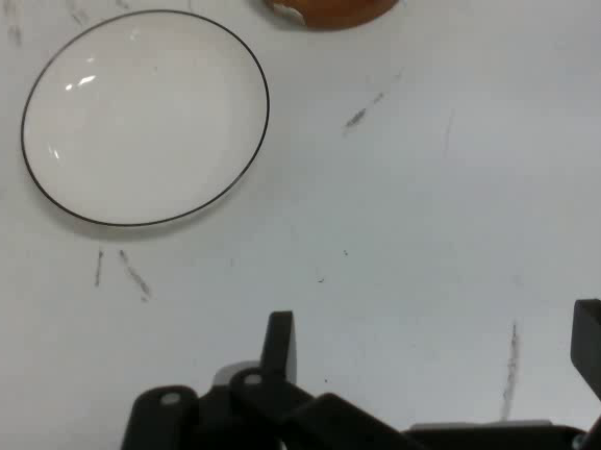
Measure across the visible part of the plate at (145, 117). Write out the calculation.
True span ≈ 18.1 cm
Edge pixels: (22, 142), (267, 93)
Apparent span = sqrt((267 - 22)^2 + (142 - 93)^2) = 250 px
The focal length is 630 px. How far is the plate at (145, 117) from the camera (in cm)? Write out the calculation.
Depth = focal length * true span / apparent span = 630 * 18.1 / 250 = 45.6 cm
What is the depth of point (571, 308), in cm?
41.7
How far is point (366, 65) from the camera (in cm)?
49.0
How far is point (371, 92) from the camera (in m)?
0.48
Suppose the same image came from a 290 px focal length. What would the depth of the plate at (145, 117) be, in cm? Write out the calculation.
Depth = focal length * true span / apparent span = 290 * 18.1 / 250 = 21.0 cm
